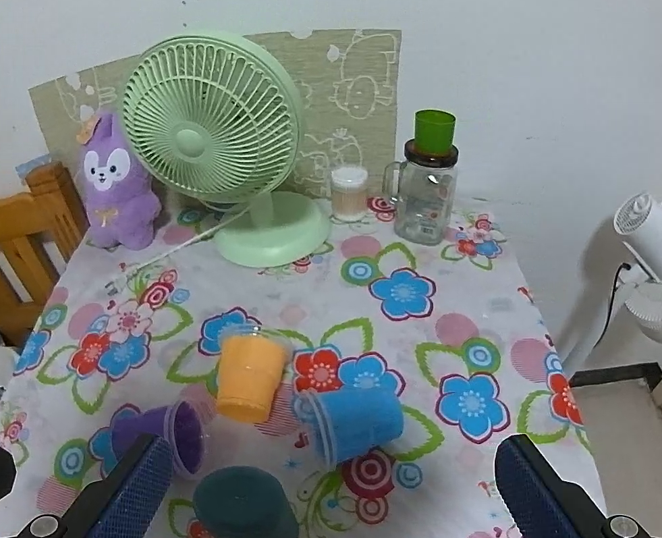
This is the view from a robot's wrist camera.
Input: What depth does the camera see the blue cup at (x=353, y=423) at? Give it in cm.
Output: It's about 33 cm away.
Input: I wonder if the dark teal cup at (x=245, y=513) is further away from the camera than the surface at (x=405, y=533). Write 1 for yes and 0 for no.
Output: 0
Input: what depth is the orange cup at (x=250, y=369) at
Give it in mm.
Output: Maybe 376 mm.
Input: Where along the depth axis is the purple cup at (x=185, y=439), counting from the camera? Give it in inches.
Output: Somewhere near 14 in.
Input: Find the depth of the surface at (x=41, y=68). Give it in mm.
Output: 501 mm, roughly.
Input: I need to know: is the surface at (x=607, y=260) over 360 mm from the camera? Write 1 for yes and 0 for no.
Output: 1
